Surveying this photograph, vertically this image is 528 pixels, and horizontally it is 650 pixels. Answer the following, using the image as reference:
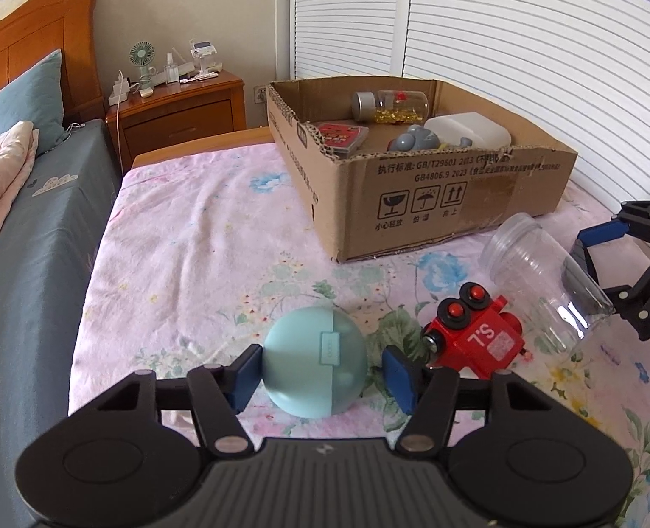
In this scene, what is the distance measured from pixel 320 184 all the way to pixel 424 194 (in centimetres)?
6.6

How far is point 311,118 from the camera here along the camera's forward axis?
14.83 inches

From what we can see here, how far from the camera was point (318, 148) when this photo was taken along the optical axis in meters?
0.171

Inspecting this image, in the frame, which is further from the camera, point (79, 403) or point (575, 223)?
point (575, 223)

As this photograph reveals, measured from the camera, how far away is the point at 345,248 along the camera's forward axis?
0.664 feet

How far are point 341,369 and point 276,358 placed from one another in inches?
1.14

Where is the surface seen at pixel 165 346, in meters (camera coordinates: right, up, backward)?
(-0.094, -0.048, -0.164)

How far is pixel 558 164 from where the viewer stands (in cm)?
21.6

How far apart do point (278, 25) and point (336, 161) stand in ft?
4.740

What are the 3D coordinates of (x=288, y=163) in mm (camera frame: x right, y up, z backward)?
(-33, 92, -277)

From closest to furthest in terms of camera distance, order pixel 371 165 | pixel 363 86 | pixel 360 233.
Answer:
pixel 371 165
pixel 360 233
pixel 363 86

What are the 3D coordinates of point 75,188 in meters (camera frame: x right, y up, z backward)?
(-0.528, 0.167, -0.501)

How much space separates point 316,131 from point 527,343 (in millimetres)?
189

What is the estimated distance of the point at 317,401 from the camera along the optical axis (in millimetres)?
126

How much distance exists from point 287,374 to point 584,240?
301 millimetres

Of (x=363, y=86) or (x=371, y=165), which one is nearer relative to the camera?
(x=371, y=165)

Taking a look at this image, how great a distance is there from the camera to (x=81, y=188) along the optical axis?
52.3 centimetres

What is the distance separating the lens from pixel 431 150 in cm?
17.2

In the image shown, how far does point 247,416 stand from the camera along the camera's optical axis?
0.139 metres

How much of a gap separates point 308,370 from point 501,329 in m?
0.101

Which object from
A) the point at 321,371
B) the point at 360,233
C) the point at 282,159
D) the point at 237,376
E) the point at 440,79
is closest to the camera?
the point at 237,376

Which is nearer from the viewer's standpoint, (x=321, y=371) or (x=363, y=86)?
(x=321, y=371)

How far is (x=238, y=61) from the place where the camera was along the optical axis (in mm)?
1191
